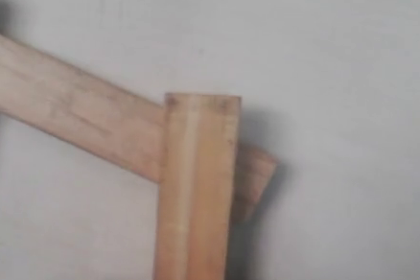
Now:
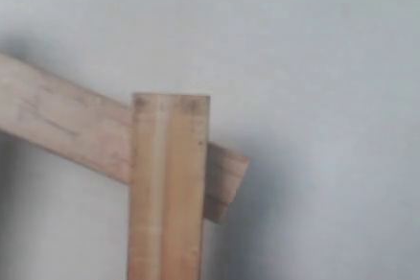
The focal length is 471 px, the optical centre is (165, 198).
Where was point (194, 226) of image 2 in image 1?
moved
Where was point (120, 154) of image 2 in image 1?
moved
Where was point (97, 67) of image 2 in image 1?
[2, 272]
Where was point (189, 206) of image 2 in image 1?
moved
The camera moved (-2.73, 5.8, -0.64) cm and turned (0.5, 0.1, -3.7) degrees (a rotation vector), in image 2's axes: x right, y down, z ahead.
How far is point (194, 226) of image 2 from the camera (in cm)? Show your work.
In image 1: it moved, so can't triangulate
Depth ~ 9.6 cm
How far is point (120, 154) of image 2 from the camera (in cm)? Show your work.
In image 1: it moved, so can't triangulate
Depth ~ 10.7 cm
